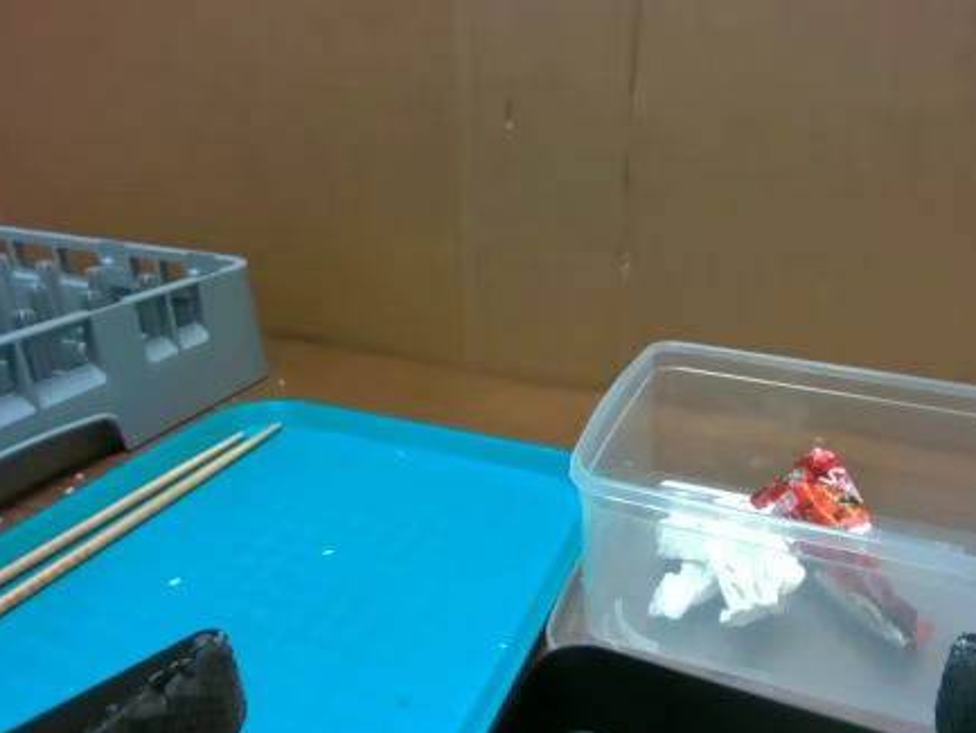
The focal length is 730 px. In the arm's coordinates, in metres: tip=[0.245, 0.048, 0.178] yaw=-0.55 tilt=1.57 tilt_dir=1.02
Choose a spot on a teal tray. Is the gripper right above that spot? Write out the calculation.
Teal tray: at (370, 551)
Where the gripper would land: below the image
Gap right in the image: about -0.114 m
Gap up in the image: about 0.274 m
Image right, in the arm's axes = (cos(yaw), sin(yaw)) = (cos(-0.55), sin(-0.55)) = (0.853, -0.523)
Image up, in the arm's axes = (-sin(yaw), cos(yaw)) = (0.523, 0.853)
Move = gap right * image right + gap up * image up = -0.114 * (0.853, -0.523) + 0.274 * (0.523, 0.853) = (0.046, 0.293) m
Goal = tip + move = (0.245, 0.048) + (0.046, 0.293) = (0.291, 0.341) m
Length of the move = sqrt(0.046^2 + 0.293^2) = 0.297 m
Lined up (within 0.02 m)? 0.297 >= 0.02, so no
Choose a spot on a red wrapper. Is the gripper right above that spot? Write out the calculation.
Red wrapper: at (814, 497)
Where the gripper would land: below the image
Gap right in the image: about 0.139 m
Gap up in the image: about 0.288 m
Image right, in the arm's axes = (cos(yaw), sin(yaw)) = (cos(-0.55), sin(-0.55)) = (0.853, -0.523)
Image up, in the arm's axes = (-sin(yaw), cos(yaw)) = (0.523, 0.853)
Move = gap right * image right + gap up * image up = 0.139 * (0.853, -0.523) + 0.288 * (0.523, 0.853) = (0.269, 0.173) m
Goal = tip + move = (0.245, 0.048) + (0.269, 0.173) = (0.514, 0.221) m
Length of the move = sqrt(0.269^2 + 0.173^2) = 0.320 m
Lined up (within 0.02 m)? 0.320 >= 0.02, so no
